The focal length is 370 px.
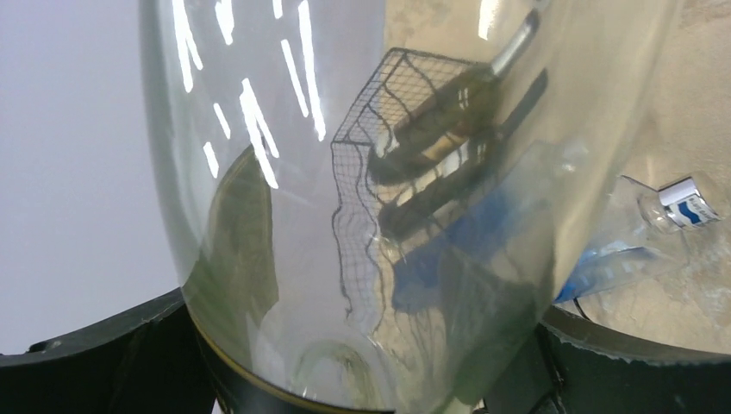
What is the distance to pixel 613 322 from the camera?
329 millimetres

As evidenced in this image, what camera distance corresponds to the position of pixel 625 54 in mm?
318

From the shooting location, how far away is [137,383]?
81 mm

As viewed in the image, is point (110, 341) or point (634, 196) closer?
point (110, 341)

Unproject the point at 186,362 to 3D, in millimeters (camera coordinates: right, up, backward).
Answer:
(-51, -42, -102)

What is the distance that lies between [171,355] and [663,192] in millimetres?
298

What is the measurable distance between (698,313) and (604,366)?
11.93 inches

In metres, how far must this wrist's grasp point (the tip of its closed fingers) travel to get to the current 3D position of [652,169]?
0.295

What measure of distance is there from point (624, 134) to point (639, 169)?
0.108 ft

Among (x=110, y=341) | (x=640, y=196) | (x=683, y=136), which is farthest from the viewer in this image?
(x=683, y=136)

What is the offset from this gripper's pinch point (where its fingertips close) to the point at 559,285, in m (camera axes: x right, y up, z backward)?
(0.171, -0.041, -0.171)

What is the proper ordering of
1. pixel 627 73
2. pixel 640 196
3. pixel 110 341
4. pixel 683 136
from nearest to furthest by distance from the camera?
pixel 110 341 < pixel 640 196 < pixel 683 136 < pixel 627 73

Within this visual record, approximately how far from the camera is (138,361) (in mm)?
81

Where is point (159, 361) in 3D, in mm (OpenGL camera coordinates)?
(-51, -37, -89)

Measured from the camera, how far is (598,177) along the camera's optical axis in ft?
1.050

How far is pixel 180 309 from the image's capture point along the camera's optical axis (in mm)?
99

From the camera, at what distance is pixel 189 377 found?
0.104 m

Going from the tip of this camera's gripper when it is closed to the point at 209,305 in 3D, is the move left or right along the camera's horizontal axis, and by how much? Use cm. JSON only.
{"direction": "left", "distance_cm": 4.4}

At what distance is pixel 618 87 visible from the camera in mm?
321

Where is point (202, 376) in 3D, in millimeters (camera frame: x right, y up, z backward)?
(-51, -50, -111)

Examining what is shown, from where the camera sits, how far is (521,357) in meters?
0.093

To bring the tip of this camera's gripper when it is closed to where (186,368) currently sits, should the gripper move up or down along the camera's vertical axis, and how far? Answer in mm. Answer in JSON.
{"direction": "down", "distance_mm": 20}

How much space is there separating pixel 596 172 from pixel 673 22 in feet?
0.429

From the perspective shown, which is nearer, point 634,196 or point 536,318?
point 536,318

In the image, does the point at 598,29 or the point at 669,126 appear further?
the point at 598,29

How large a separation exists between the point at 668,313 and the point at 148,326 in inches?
14.15
